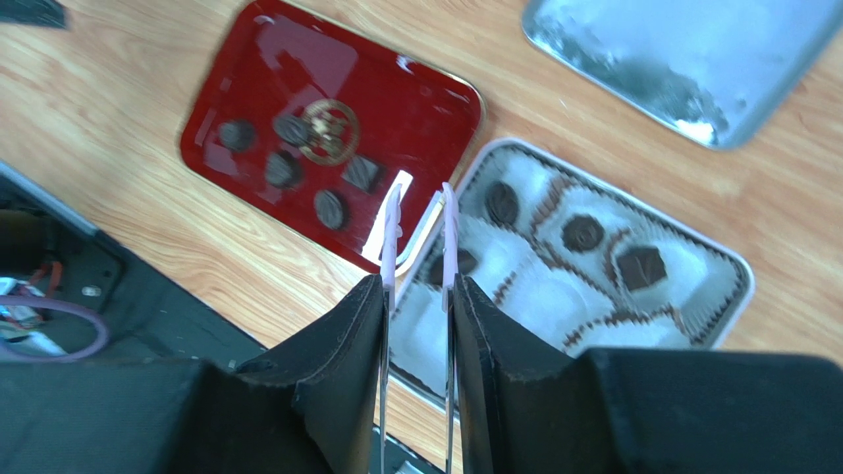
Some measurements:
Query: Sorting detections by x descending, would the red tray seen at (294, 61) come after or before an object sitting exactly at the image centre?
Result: after
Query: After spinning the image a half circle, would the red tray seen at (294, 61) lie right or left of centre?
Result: right
